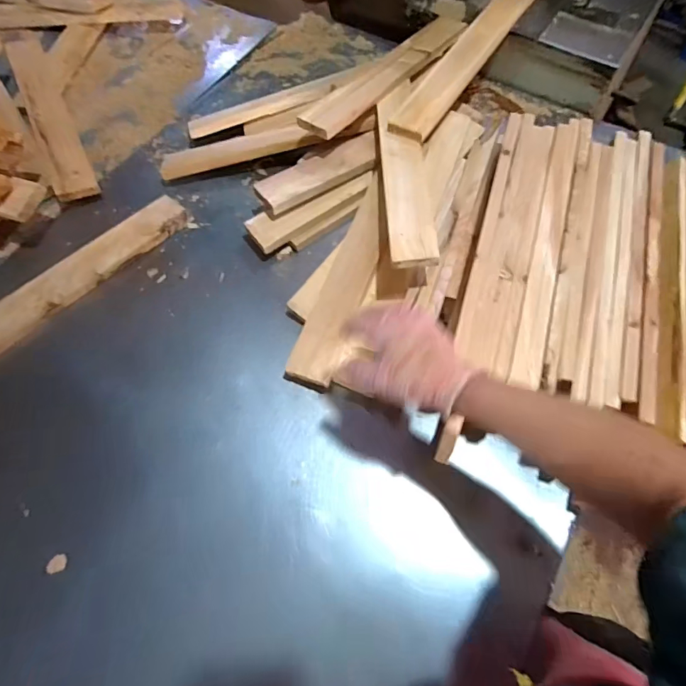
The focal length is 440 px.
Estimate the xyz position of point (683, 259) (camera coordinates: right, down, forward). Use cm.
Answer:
(50.7, -12.3, 60.2)

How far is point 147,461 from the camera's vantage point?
642 millimetres

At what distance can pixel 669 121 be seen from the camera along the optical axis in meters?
1.29

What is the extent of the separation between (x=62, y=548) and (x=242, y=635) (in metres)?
0.27

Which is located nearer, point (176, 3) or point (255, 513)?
point (255, 513)

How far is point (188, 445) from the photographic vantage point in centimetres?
64.9

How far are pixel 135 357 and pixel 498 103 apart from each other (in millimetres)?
914

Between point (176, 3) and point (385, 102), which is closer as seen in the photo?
point (385, 102)

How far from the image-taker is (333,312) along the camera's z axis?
0.69m

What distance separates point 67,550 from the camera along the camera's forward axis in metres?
0.61

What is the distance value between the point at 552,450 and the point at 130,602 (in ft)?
1.79

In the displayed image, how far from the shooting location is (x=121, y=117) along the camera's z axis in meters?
0.96

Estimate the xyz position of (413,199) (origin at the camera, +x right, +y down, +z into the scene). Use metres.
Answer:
(0.112, -0.223, 0.671)

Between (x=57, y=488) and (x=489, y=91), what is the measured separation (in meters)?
1.12

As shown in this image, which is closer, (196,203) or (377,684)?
(377,684)

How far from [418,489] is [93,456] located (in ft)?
1.51

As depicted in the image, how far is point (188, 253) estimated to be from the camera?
0.81 m

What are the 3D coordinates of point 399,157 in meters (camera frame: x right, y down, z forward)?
(0.098, -0.309, 0.719)

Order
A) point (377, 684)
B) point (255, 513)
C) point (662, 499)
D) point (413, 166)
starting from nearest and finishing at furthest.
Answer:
point (662, 499)
point (377, 684)
point (255, 513)
point (413, 166)

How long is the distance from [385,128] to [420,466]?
0.59 metres

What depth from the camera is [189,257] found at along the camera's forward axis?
31.60 inches

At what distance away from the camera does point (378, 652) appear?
0.53m

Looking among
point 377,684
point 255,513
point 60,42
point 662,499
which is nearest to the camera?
point 662,499
